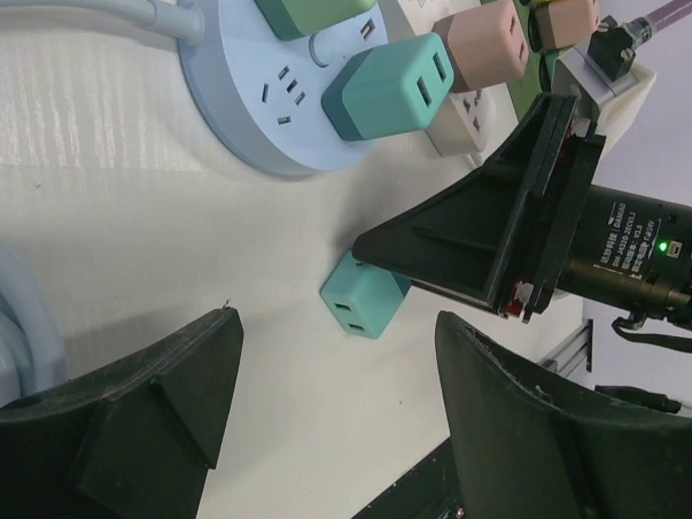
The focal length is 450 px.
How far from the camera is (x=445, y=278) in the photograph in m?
0.215

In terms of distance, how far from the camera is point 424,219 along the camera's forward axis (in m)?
0.227

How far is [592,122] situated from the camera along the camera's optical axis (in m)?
0.197

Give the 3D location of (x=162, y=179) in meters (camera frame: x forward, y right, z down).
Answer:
(0.178, -0.073, -0.032)

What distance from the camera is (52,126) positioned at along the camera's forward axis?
149 millimetres

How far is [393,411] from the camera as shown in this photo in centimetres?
31.3

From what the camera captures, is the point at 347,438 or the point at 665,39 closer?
the point at 347,438

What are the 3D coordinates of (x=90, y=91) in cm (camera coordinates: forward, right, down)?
(15.7, -8.9, -5.8)

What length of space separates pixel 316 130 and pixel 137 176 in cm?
7.7

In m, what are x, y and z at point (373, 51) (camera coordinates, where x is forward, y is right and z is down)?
(0.203, 0.012, -0.094)

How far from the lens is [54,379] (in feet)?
0.371

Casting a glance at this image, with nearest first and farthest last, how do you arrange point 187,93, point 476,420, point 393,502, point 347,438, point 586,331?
point 476,420, point 187,93, point 347,438, point 393,502, point 586,331

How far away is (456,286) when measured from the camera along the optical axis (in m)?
0.208

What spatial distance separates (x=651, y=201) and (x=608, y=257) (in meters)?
0.035

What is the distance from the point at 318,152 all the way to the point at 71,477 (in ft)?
0.538

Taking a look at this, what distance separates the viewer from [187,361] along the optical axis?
0.101 meters

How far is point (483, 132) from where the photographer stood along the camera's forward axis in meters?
0.326

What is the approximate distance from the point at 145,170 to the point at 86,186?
0.022m

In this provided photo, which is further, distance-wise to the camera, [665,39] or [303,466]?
[665,39]

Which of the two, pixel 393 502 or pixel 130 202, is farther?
pixel 393 502

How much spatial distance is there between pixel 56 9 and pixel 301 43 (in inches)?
3.47

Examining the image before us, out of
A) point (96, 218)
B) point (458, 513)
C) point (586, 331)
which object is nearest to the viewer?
point (96, 218)

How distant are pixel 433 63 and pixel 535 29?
0.271 m
